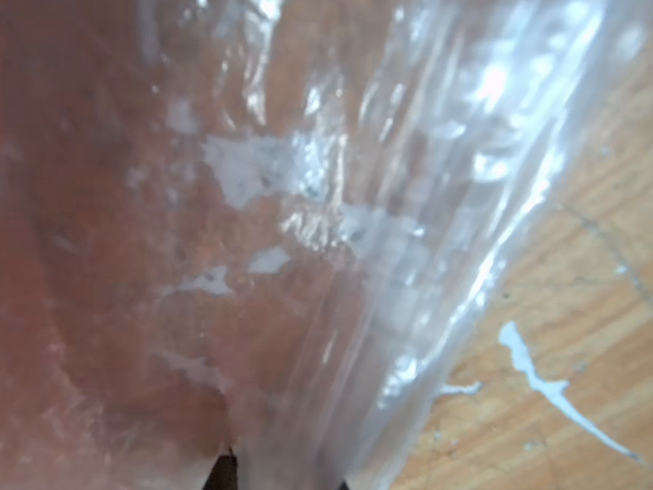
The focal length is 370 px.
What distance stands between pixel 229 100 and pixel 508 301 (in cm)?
6.6

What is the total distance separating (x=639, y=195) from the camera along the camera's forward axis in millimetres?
75

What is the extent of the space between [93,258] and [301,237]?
0.043 m

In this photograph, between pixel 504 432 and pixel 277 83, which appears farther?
pixel 504 432

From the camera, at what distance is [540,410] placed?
92 mm

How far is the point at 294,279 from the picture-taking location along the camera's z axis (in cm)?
7.4

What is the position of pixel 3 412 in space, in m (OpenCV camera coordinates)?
(-0.083, 0.040, 0.080)

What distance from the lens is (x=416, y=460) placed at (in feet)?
0.314

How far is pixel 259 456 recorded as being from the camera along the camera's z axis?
0.294 ft

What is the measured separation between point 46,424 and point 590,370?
5.16 inches

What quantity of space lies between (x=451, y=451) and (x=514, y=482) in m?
0.020

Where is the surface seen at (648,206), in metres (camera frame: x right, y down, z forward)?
(0.057, -0.006, 0.076)

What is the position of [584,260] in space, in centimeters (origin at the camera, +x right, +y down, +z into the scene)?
(4.9, 0.3, 7.9)

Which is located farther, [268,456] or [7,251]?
[268,456]

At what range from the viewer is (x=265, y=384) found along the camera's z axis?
82 mm

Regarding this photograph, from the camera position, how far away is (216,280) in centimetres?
7.2

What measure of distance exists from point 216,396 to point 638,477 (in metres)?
0.108

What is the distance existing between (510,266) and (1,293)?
0.107m

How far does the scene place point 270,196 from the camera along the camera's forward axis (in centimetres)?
6.8

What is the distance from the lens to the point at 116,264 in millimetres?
70
